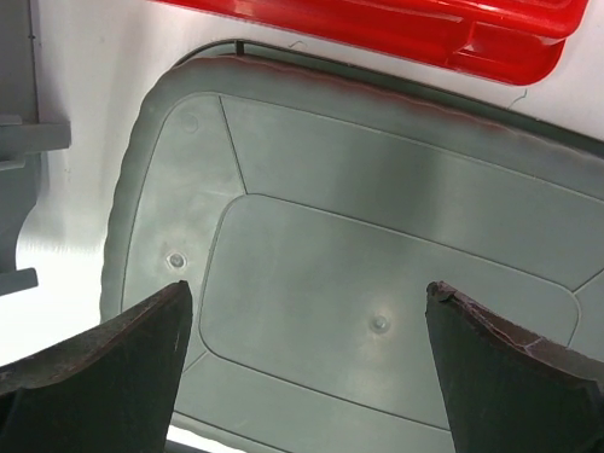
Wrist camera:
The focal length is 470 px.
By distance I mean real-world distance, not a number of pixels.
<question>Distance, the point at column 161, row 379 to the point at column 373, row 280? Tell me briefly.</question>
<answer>Estimated: 0.151 metres.</answer>
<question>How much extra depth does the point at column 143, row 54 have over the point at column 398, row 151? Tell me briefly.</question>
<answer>0.068 metres farther.</answer>
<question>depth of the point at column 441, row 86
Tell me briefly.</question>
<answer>0.280 metres, roughly.</answer>
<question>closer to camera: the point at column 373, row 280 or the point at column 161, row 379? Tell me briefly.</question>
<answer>That's the point at column 161, row 379.</answer>
